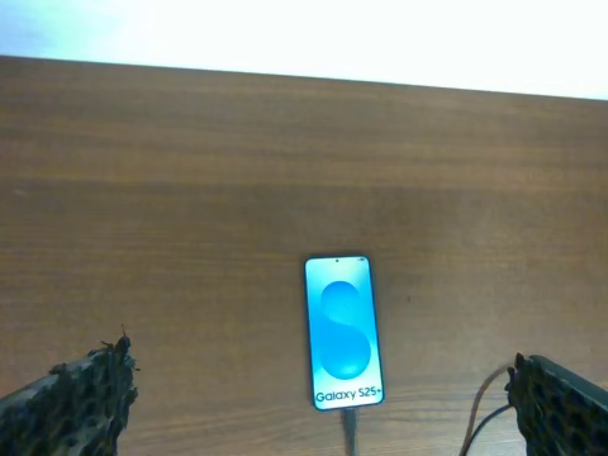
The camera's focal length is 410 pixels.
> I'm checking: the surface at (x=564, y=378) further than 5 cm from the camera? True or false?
true
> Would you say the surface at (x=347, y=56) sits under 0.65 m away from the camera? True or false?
true
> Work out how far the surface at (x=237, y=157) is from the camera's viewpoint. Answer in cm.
48.9
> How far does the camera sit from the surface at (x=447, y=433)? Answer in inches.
17.0
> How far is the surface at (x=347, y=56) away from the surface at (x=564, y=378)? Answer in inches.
18.9
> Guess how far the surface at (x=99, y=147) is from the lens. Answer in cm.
47.1
